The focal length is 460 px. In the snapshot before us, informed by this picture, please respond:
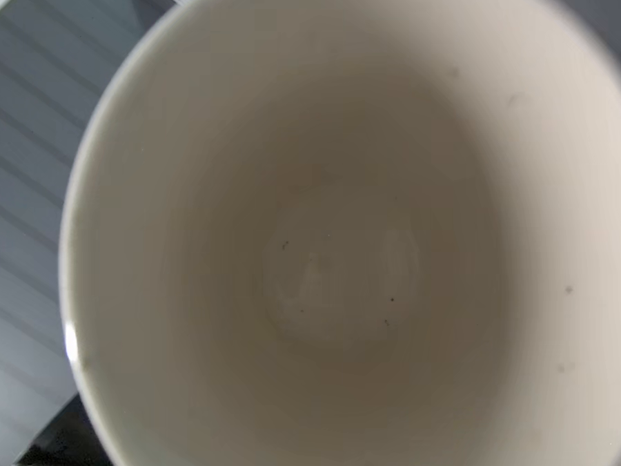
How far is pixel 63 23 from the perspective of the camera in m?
0.825

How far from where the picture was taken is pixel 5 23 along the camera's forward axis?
0.812 metres

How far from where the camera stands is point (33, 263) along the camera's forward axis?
764mm

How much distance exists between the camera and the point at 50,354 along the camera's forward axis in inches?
29.42
